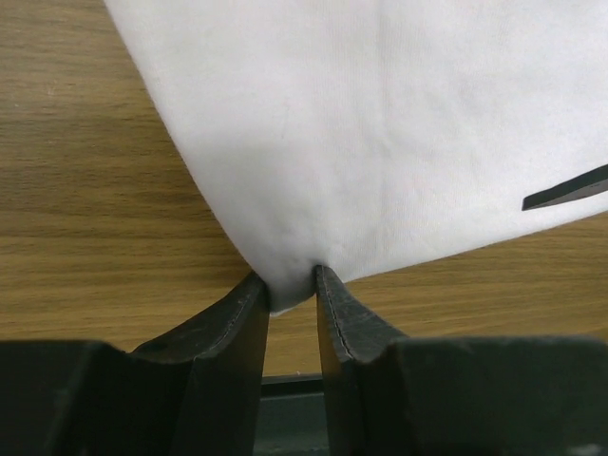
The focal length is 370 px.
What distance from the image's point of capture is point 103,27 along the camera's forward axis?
0.298 feet

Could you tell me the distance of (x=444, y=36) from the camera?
0.097 metres

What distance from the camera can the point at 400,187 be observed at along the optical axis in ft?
0.405

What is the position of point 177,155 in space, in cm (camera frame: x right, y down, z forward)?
(-4.0, -2.4, 11.4)

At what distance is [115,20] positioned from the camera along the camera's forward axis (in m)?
0.090

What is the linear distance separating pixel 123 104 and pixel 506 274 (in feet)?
0.562

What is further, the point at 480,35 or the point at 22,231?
the point at 22,231

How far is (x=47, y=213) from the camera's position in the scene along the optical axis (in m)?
0.118

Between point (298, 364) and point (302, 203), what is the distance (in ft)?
0.332

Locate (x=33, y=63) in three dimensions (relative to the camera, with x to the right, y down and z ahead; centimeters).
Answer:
(-6.9, -4.3, 9.3)

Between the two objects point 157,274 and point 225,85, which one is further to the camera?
point 157,274

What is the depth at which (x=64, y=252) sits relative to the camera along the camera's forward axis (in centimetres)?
12.8

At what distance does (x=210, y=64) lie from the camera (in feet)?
0.313

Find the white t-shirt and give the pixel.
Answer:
(380, 123)

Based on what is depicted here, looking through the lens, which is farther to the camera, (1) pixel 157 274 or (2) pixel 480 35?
(1) pixel 157 274

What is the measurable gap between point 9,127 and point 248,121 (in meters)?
0.065

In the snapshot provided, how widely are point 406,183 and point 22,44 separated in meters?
0.112

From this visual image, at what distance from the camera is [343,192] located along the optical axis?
12.3 centimetres
